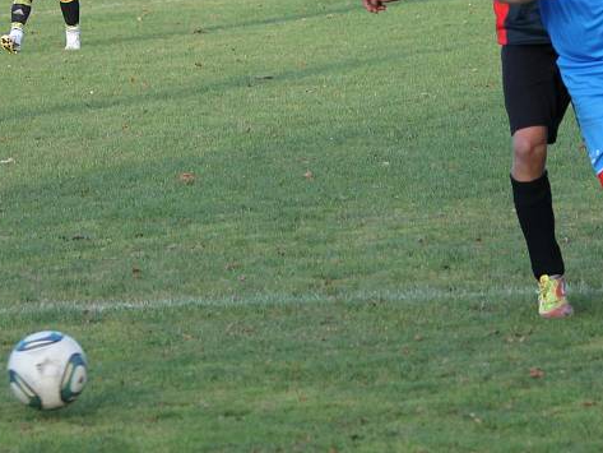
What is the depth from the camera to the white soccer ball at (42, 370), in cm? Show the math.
Opposite edges: (6, 370), (87, 370)
Actual span across the view: about 23.3 cm
Span in the image = 87 - 6 = 81 px
Focal length: about 3120 px
Depth = focal length * actual span / span in the image = 3120 * 23.3 / 81 = 897.5 cm
